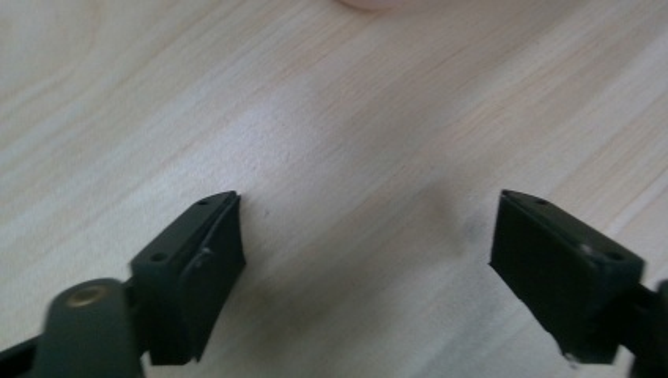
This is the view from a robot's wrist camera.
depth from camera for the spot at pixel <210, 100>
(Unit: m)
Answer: Estimated at 0.104 meters.
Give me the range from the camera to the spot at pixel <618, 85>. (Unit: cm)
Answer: Roughly 12.3 centimeters.
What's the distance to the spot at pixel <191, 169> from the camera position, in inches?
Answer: It's about 4.0 inches away.
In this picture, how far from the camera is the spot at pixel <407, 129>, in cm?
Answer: Its depth is about 11.2 centimeters.
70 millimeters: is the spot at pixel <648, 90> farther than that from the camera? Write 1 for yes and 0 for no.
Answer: 1
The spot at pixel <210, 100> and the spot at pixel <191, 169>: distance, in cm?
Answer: I'd say 2.2 centimeters.
